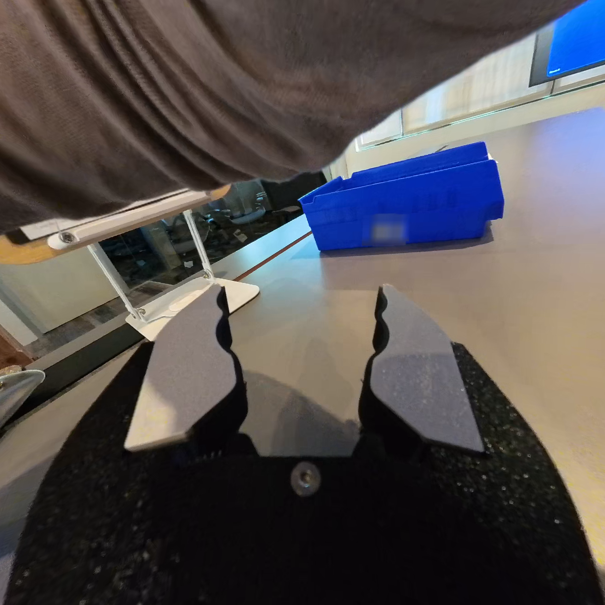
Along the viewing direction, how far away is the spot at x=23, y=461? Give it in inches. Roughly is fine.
about 9 inches
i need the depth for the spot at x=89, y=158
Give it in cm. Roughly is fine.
about 11 centimetres
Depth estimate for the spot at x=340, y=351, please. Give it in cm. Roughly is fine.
about 24 centimetres
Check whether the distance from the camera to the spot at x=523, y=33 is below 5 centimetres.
nope
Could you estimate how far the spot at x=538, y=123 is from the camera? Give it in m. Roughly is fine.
about 1.20 metres
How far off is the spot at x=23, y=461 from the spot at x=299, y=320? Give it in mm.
about 287 millimetres
